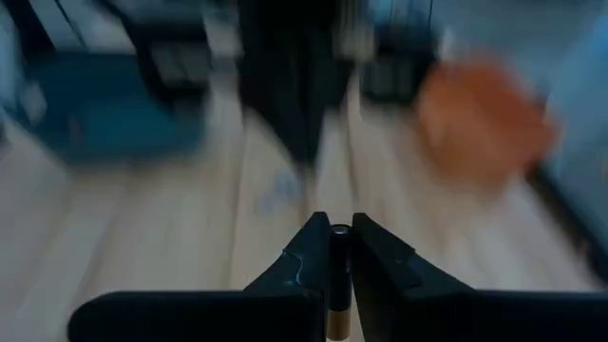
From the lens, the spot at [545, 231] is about 35.3cm away.
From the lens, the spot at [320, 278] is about 6.3cm away.
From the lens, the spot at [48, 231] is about 31.8cm away.
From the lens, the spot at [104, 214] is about 33.5cm away.
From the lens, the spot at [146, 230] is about 32.5cm away.
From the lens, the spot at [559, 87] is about 195.8cm away.
